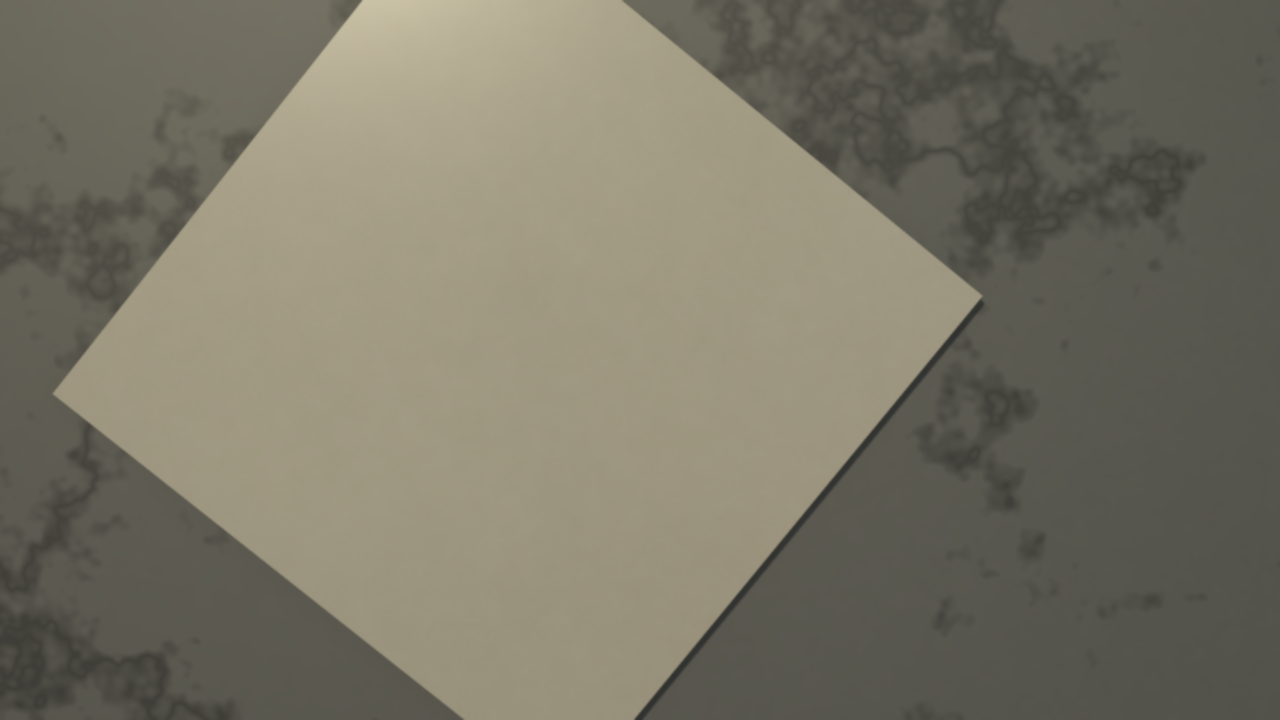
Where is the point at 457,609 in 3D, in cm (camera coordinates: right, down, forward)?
(-3.0, 4.2, 27.5)

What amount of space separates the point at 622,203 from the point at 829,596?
2.94 inches

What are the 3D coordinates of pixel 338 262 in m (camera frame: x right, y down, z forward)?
(-0.050, -0.016, 0.271)

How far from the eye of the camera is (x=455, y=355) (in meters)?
0.272

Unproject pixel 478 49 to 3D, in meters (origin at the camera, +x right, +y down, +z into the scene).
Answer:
(-0.026, -0.051, 0.269)

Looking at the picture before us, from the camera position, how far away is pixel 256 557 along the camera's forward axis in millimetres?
278

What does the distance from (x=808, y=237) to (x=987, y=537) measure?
59 mm

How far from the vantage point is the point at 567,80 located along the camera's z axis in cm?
26.9

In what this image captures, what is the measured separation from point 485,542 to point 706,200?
0.067 m

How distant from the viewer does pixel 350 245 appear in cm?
27.1

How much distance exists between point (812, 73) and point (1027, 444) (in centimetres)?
7.2

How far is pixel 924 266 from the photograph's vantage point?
0.271m

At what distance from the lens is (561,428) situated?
273 mm

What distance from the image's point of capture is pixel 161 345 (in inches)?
10.72

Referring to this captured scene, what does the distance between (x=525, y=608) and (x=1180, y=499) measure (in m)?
0.111

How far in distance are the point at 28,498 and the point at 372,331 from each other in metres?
0.065

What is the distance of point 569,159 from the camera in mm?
270

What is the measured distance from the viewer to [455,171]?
0.887ft
